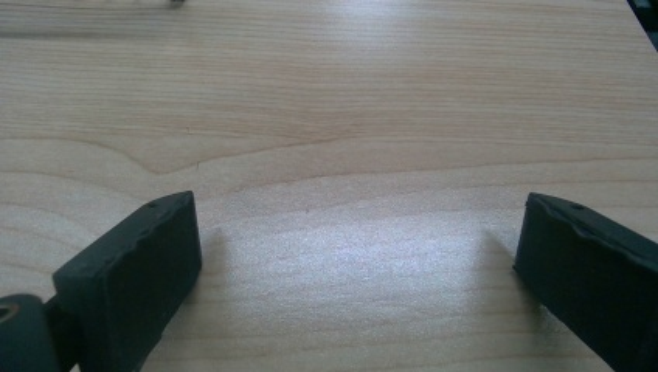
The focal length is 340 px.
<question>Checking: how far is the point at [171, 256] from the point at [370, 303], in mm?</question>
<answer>~62 mm</answer>
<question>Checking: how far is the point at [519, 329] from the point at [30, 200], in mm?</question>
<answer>~175 mm</answer>
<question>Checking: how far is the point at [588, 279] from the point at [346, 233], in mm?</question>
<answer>~68 mm</answer>
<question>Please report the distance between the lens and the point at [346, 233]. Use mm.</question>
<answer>Depth: 118 mm.</answer>
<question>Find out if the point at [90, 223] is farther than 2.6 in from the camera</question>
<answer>Yes</answer>
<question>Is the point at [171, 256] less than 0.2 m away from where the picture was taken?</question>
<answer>Yes</answer>
